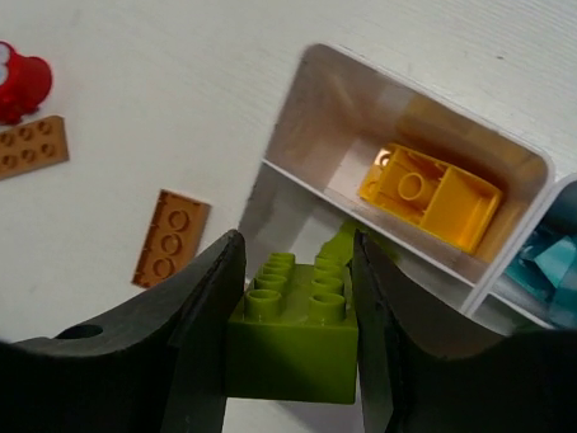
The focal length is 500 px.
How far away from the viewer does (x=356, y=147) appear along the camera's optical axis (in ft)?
0.973

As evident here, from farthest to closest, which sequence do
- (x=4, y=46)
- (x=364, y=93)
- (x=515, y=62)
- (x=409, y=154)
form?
(x=4, y=46) > (x=515, y=62) > (x=409, y=154) > (x=364, y=93)

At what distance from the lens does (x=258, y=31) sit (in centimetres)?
32.2

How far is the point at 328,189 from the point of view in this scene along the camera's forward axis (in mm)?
297

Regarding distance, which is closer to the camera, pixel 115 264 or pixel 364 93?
pixel 364 93

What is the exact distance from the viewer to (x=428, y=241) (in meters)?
0.204

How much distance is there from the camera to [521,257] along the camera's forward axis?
0.766 ft

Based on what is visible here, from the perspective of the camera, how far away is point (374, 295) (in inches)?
3.79

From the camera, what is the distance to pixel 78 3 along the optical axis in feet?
1.187

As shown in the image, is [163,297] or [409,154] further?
[409,154]

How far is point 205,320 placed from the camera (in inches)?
3.88

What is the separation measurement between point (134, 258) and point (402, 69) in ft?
0.698

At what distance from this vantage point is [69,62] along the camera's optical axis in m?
0.362

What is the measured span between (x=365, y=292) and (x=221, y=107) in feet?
0.810

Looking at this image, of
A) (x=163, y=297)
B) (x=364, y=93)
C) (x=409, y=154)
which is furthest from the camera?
(x=409, y=154)

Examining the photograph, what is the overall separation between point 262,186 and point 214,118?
134 millimetres

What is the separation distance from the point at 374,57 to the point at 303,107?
0.403 ft

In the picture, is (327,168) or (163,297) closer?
(163,297)

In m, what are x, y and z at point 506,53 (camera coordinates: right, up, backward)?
(0.127, 0.095, -0.278)

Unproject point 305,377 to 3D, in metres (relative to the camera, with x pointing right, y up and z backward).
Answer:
(0.004, -0.036, -0.113)

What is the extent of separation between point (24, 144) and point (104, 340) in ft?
1.097

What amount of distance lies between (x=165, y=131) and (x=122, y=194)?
53mm

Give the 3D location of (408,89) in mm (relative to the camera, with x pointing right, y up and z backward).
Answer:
(40, 43, -163)
